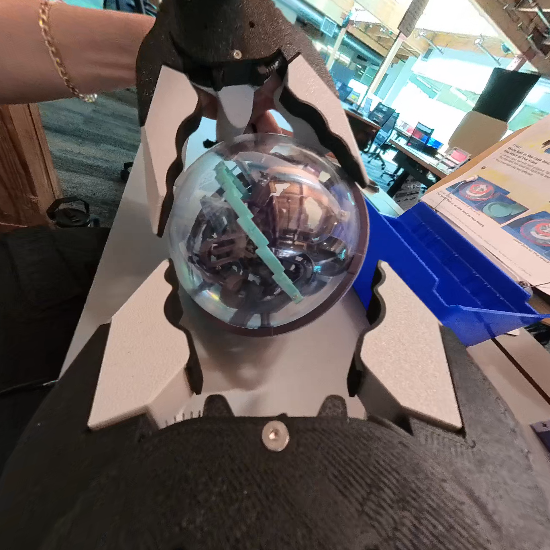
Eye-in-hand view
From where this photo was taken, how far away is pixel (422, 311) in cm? 8.8
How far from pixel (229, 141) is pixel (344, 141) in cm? 8.3
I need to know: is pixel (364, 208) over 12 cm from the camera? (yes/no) yes
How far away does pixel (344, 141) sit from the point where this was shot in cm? 16.8
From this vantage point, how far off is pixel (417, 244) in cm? 45.9
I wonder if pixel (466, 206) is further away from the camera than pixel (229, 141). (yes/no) yes
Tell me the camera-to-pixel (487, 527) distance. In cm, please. 3.9
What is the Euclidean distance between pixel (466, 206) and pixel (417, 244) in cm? 10.1
